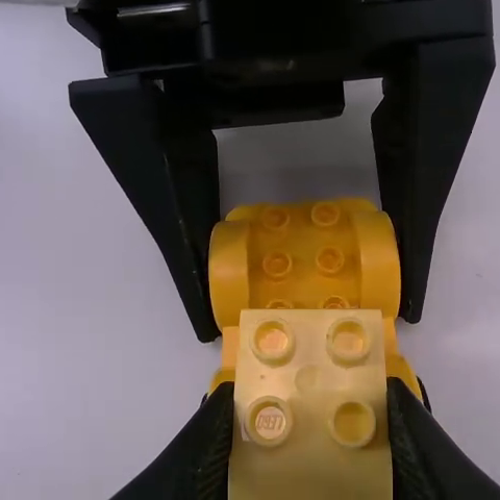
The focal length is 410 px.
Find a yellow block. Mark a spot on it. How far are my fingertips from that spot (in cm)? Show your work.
Where the fingertips would meet: pixel (309, 404), depth ≈ 9.5 cm
Yellow block: pixel (310, 426), depth ≈ 8.2 cm
Forward = object depth - fingertip depth = 8.2 - 9.5 = -1.3 cm
Right of the fingertips ≈ 0.0 cm
Down from the fingertips ≈ 0.0 cm
Straight-line distance = √(forward² + right² + down²) = √((-1.3)² + 0.0² + 0.0²) = 1.3 cm
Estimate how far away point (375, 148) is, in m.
0.15
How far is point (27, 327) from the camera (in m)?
0.14
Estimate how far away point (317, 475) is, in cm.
7.9
